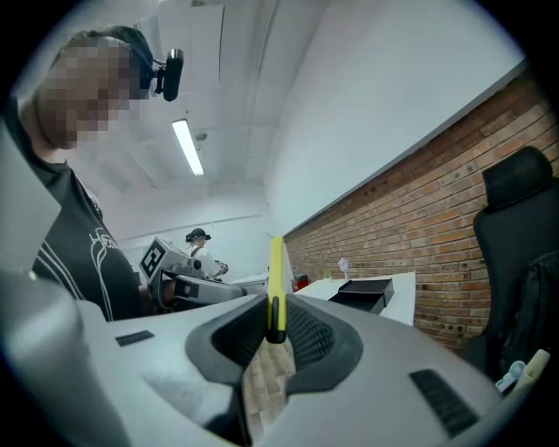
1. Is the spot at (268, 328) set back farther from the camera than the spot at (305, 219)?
no
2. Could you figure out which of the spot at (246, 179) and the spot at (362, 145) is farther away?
the spot at (246, 179)
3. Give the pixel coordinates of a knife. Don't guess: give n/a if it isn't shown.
(276, 280)
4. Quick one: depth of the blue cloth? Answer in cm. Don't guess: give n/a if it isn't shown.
n/a
